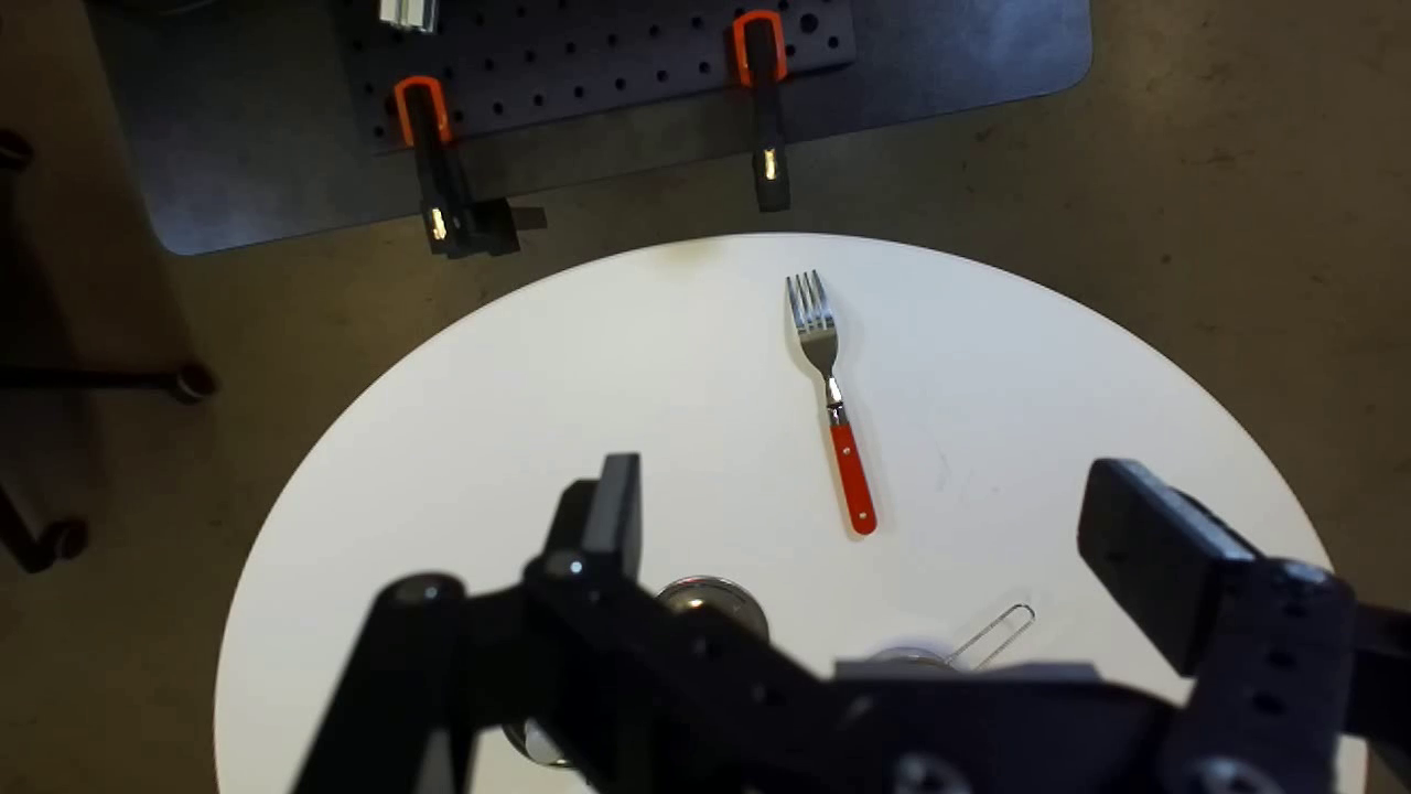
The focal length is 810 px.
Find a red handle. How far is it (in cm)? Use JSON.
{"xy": [844, 448], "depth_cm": 57.0}
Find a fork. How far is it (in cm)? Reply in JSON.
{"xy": [816, 326], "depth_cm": 55.3}
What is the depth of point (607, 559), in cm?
12.0
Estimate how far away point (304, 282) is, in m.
1.38
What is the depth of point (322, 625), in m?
0.64
